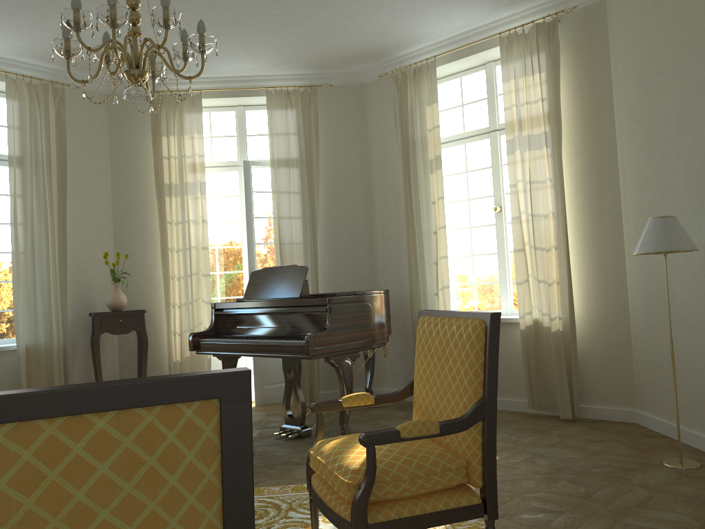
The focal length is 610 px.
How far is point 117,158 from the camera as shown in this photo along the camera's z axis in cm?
667

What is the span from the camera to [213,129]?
706 centimetres

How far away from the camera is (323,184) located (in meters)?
6.78

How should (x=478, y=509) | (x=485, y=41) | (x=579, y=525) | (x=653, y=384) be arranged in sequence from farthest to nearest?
(x=485, y=41)
(x=653, y=384)
(x=579, y=525)
(x=478, y=509)

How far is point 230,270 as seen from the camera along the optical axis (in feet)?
23.0

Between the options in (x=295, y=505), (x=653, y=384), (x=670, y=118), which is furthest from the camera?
(x=653, y=384)

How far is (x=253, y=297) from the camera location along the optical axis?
519 centimetres

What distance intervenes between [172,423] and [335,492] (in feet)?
5.16

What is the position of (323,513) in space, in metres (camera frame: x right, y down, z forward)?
(-0.11, 0.98, 2.39)

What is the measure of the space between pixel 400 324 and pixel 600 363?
6.91 ft

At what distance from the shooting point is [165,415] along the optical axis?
960 mm

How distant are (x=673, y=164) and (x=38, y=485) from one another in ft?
14.5

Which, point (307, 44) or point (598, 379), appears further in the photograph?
point (307, 44)

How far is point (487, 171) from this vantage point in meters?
6.17

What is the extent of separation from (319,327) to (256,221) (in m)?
2.54

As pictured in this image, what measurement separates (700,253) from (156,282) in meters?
5.14

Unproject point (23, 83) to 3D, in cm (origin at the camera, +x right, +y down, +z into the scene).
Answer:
(-316, -175, 588)

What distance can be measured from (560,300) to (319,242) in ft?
8.89

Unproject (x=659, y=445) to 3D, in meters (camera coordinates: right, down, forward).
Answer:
(2.13, 1.26, 4.24)

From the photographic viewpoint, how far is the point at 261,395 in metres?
6.67

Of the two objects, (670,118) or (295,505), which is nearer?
(295,505)

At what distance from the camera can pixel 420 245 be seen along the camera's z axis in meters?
6.15

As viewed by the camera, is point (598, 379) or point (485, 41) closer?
point (598, 379)
